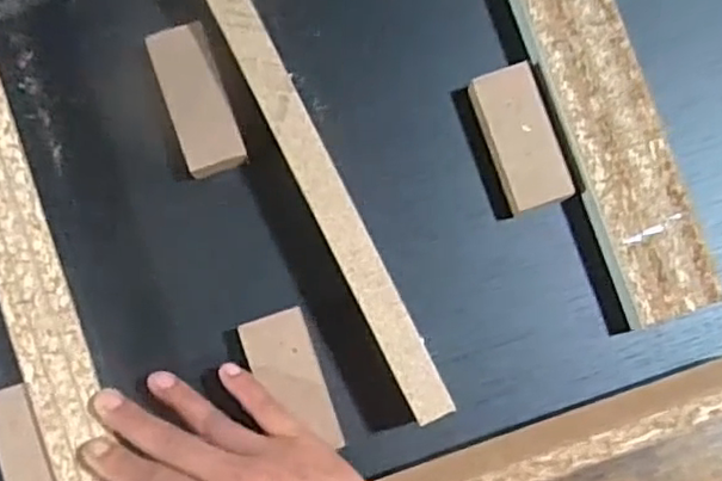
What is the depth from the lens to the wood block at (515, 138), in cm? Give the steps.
Edge pixels: (495, 71), (544, 205)
Actual span across the line of sight ≈ 8.0 cm
Span in the image = √((544 - 495)² + (205 - 71)²) = 143 px
Focal length ≈ 740 px
Depth = focal length · actual span / span in the image = 740 · 8.0 / 143 = 41.4 cm
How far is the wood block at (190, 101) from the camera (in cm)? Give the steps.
Edge pixels: (170, 28), (220, 172)
Actual span across the line of sight ≈ 8.5 cm
Span in the image = √((220 - 170)² + (172 - 28)²) = 152 px
Depth = focal length · actual span / span in the image = 740 · 8.5 / 152 = 41.4 cm
